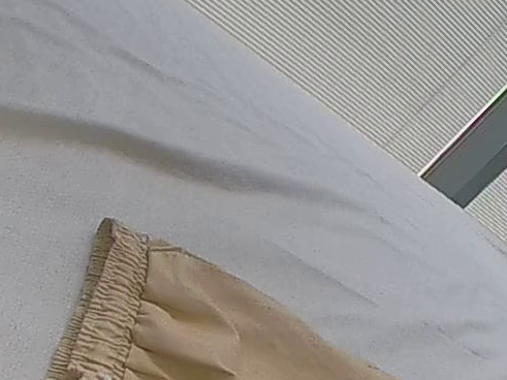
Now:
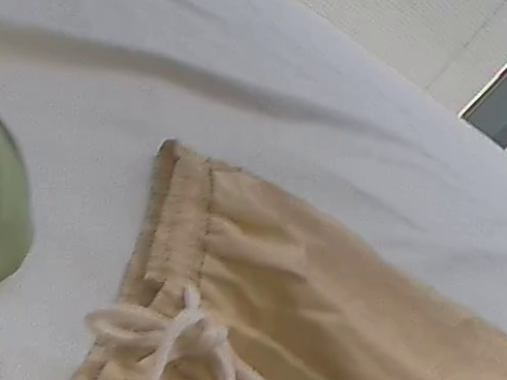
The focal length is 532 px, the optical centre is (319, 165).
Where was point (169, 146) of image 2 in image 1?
[108, 225]
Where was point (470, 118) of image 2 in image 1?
[430, 177]
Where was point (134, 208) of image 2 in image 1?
[66, 292]
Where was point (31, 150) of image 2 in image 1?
out of view
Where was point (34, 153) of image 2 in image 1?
out of view
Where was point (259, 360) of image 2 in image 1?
out of view
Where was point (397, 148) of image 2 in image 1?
[351, 212]
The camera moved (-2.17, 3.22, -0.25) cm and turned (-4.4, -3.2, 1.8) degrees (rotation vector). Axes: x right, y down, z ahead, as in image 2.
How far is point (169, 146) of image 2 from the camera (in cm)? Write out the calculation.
Match in image 1: (108, 225)
Lens distortion: too large to triangulate
Estimated depth ≈ 36.4 cm
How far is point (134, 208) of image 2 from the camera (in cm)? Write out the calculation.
Match in image 1: (66, 292)
Lens distortion: too large to triangulate
Estimated depth ≈ 31.8 cm
